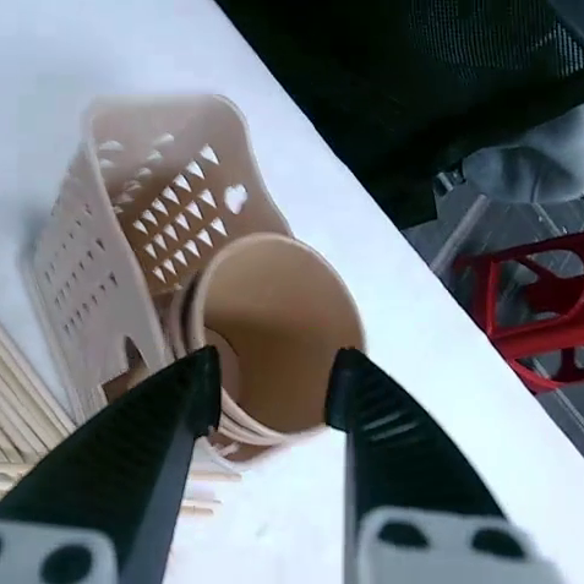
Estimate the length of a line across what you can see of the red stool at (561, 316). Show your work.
Real size ~ 37.4 cm
Endpoints: (546, 240), (575, 381)
Apparent size = sqrt((575 - 546)**2 + (381 - 240)**2) = 144 px
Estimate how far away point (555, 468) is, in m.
0.49
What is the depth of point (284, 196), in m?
0.44
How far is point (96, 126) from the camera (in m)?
0.23
